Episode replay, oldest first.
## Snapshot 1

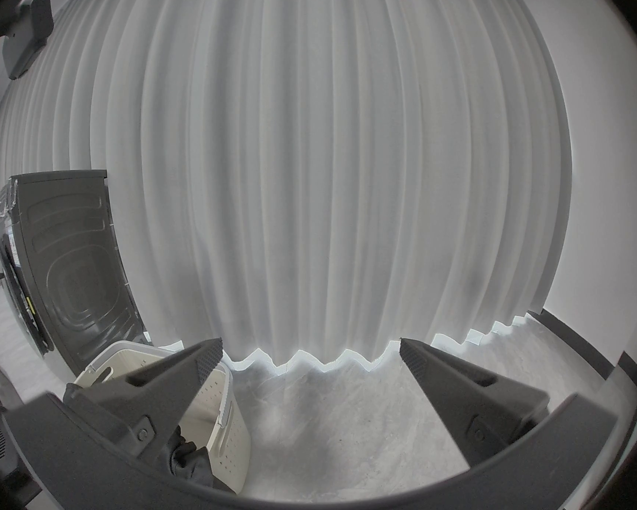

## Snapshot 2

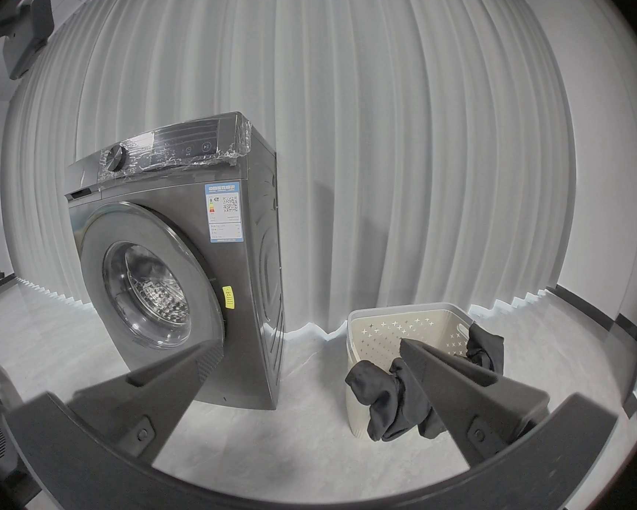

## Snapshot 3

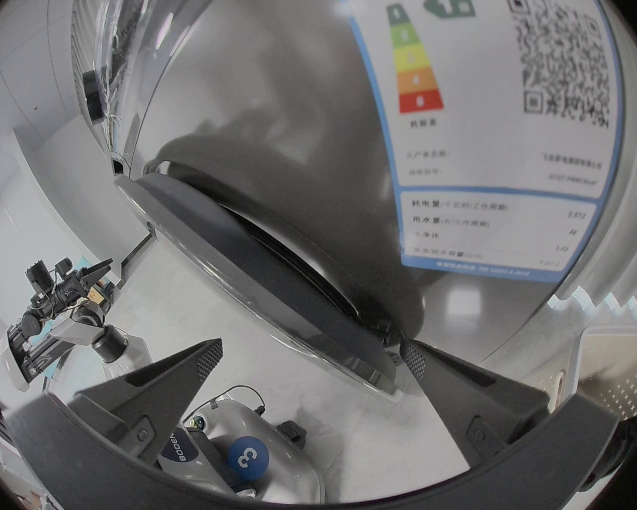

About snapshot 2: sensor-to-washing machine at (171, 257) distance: 0.309 metres
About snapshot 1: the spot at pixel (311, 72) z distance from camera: 0.430 metres
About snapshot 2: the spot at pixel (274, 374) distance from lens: 0.567 metres
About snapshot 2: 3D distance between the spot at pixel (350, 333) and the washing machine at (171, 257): 0.436 metres
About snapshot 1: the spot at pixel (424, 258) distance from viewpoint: 0.653 metres
